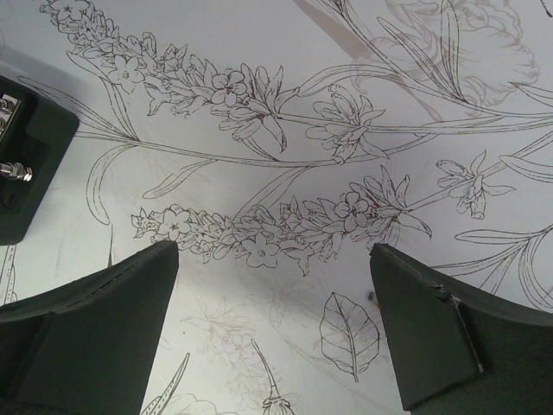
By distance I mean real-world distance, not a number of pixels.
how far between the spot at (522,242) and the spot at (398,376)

Just about 5.0 in.

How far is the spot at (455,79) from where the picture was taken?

The camera is 7.7 in from the spot at (455,79).

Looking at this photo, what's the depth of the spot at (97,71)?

Approximately 7.8 in.

